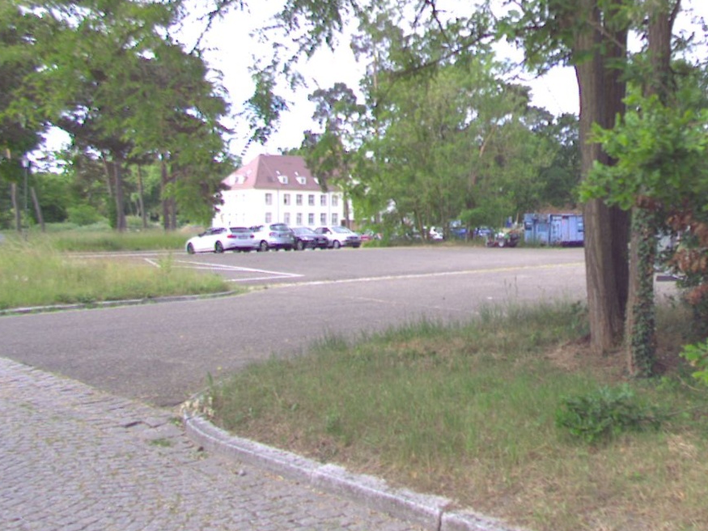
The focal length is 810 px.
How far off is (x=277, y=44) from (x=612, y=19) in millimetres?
4004

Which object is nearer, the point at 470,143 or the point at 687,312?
the point at 687,312

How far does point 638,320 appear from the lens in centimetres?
643

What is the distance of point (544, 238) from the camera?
1629 inches

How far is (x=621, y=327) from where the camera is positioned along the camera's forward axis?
23.6 ft

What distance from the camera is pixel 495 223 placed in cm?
4285

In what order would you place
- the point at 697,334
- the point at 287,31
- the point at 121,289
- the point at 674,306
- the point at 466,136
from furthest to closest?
the point at 466,136
the point at 121,289
the point at 674,306
the point at 697,334
the point at 287,31

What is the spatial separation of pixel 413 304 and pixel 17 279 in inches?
308

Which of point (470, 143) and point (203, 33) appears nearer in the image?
point (203, 33)

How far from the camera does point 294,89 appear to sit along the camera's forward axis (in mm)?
6519

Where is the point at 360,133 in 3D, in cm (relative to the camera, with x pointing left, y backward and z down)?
(-9, -891, -141)

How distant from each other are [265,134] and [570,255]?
3199 cm

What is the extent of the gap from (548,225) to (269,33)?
35.3 m

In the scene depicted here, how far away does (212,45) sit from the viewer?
7.69 meters

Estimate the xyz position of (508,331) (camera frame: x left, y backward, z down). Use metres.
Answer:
(-1.86, -9.54, 0.77)

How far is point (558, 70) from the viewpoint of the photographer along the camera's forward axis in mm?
10629

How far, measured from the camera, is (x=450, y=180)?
1605 inches

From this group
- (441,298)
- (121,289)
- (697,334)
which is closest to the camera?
(697,334)

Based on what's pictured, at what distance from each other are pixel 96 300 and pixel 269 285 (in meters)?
5.83

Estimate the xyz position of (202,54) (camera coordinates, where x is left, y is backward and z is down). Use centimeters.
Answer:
(135, -769, -189)

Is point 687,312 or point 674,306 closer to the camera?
point 687,312

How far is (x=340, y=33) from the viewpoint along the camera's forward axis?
229 inches

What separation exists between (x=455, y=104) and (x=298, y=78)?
122 feet
